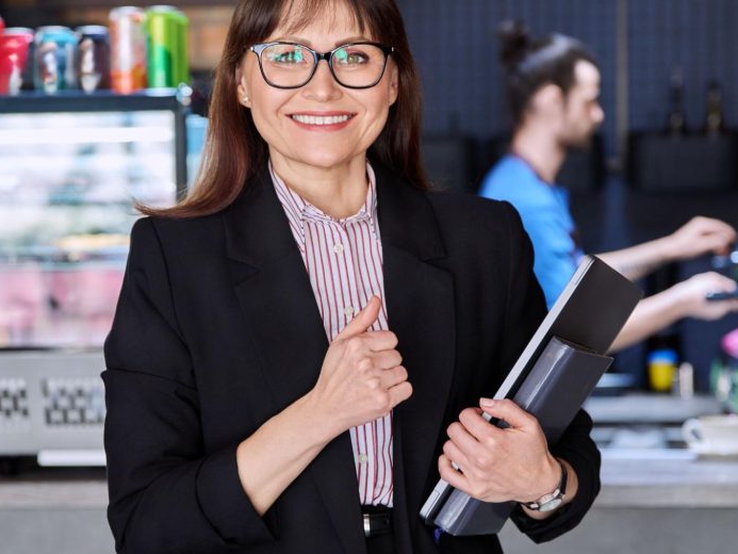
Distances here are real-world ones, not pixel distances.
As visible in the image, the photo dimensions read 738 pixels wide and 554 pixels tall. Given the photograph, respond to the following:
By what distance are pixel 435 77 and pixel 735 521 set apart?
11.1 ft

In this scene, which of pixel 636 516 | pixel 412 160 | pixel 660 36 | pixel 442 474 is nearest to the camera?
pixel 442 474

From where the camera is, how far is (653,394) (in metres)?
5.09

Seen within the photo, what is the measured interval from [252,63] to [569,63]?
2.54m

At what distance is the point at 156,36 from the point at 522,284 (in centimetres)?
130

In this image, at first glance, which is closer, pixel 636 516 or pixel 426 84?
pixel 636 516

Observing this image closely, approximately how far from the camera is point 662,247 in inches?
143

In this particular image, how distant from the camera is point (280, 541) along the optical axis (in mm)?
1394

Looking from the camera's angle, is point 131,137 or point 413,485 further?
point 131,137

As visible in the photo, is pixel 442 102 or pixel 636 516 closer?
pixel 636 516

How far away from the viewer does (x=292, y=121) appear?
1414mm

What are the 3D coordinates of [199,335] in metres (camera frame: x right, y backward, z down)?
(-0.18, -1.41, 0.06)

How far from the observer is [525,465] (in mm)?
1355

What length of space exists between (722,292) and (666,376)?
1.67 m

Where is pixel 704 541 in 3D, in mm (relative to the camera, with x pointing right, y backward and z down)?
(602, -2379, 475)

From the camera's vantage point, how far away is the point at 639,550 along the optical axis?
239 cm

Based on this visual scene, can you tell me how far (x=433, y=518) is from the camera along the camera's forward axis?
1418 millimetres

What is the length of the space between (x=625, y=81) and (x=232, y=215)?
414 centimetres

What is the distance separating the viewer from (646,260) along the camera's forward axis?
12.1 ft

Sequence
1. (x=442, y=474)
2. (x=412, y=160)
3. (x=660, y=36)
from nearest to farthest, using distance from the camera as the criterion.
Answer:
(x=442, y=474)
(x=412, y=160)
(x=660, y=36)

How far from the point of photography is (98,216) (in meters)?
2.55

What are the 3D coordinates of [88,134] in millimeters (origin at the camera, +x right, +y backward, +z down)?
(-525, -2424, -266)

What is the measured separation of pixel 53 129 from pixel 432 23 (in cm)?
323
